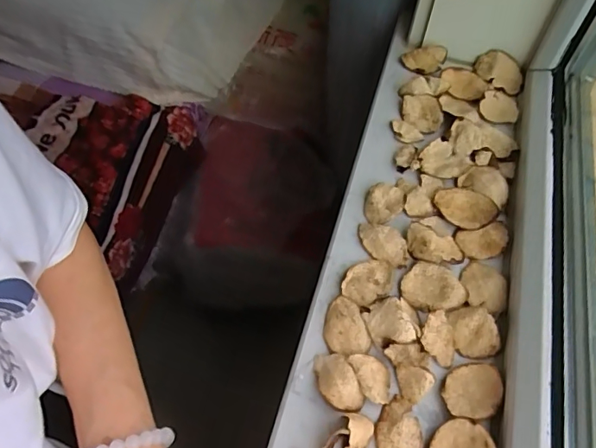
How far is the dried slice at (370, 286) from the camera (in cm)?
42.5
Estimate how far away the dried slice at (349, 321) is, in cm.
40.0
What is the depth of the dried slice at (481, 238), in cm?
45.1
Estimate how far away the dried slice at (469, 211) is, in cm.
46.8
